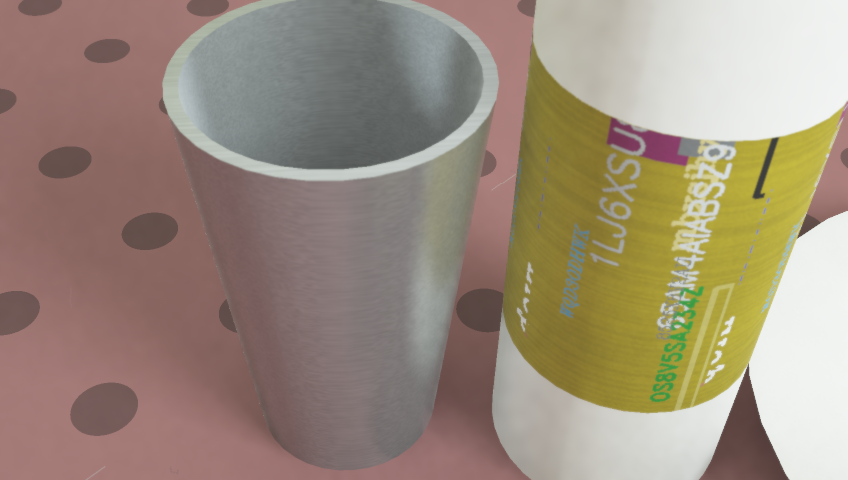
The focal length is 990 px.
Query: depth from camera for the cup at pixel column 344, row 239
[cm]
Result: 18.4 cm
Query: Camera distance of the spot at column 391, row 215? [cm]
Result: 18.3 cm
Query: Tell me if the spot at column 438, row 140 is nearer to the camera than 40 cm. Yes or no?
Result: yes
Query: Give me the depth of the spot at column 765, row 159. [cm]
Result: 16.9 cm
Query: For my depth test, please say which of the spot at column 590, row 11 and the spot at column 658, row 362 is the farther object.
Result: the spot at column 658, row 362
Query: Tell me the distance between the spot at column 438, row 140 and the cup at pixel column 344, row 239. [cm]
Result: 5.2 cm
